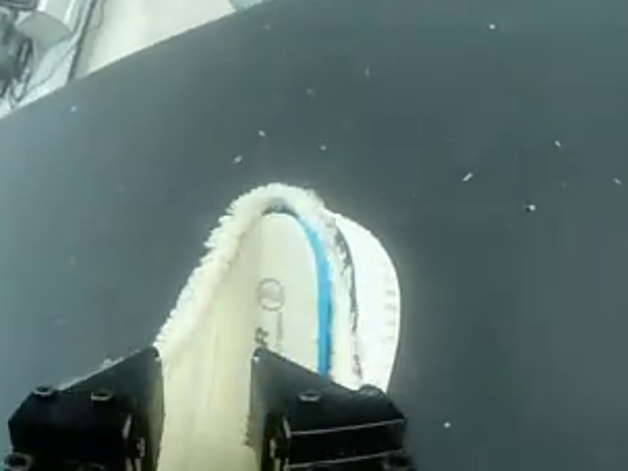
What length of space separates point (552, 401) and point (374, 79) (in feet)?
0.552

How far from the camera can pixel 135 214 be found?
0.833 ft

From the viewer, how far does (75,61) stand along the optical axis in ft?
4.963

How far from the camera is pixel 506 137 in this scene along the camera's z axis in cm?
17.8

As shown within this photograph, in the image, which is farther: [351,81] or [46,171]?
[46,171]

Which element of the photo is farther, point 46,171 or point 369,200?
point 46,171

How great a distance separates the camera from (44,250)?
0.286 meters

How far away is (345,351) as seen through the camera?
0.442 ft

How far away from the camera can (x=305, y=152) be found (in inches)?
8.49

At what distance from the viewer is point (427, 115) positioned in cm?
19.4

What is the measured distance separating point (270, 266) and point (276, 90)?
109mm

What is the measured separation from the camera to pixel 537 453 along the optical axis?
0.481 feet

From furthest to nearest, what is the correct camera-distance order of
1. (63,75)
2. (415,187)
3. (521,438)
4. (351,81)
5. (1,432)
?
(63,75)
(1,432)
(351,81)
(415,187)
(521,438)

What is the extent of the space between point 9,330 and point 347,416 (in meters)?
0.322

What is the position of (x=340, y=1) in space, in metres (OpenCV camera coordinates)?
(0.021, -0.132, 0.226)

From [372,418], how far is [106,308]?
0.212m

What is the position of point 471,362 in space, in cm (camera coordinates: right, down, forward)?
(6.6, 5.1, 16.7)

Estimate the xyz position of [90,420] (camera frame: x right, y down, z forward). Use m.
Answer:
(-0.044, 0.040, 0.077)

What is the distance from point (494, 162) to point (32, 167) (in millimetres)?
353

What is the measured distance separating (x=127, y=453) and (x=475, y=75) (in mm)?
199

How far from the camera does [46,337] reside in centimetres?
26.7

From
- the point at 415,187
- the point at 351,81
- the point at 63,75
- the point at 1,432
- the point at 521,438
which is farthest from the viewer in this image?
the point at 63,75

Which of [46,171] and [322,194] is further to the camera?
[46,171]
